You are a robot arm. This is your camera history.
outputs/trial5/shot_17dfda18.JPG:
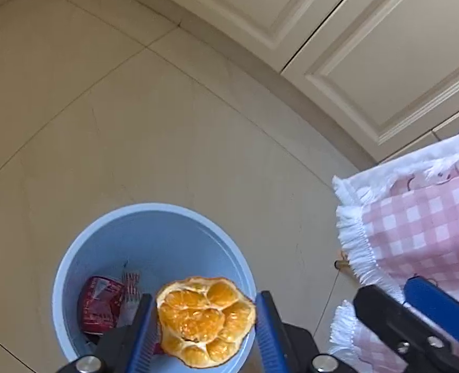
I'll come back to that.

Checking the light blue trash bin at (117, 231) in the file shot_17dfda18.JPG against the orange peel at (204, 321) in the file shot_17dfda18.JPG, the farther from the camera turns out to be the light blue trash bin.
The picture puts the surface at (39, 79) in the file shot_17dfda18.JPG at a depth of 26.1 in.
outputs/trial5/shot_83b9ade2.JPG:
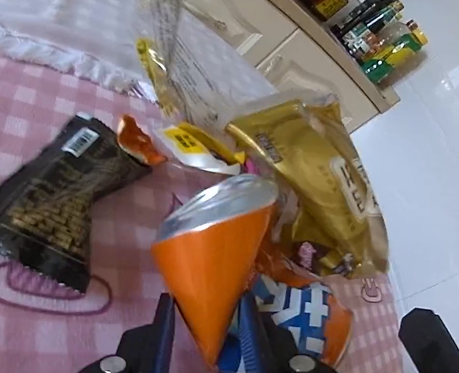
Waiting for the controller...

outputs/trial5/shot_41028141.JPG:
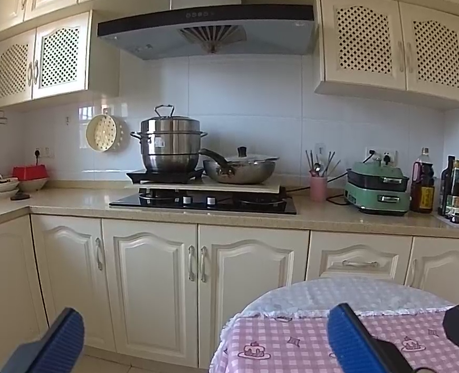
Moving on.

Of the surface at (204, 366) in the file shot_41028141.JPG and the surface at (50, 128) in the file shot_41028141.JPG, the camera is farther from the surface at (50, 128) in the file shot_41028141.JPG.
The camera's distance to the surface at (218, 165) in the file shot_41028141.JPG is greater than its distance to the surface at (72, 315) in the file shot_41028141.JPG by 47.2 in.
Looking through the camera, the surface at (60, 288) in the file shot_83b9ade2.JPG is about 4.2 in away.
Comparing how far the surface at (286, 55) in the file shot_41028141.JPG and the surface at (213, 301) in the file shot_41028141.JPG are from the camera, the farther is the surface at (286, 55) in the file shot_41028141.JPG.
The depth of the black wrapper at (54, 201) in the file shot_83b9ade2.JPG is 4.4 in.
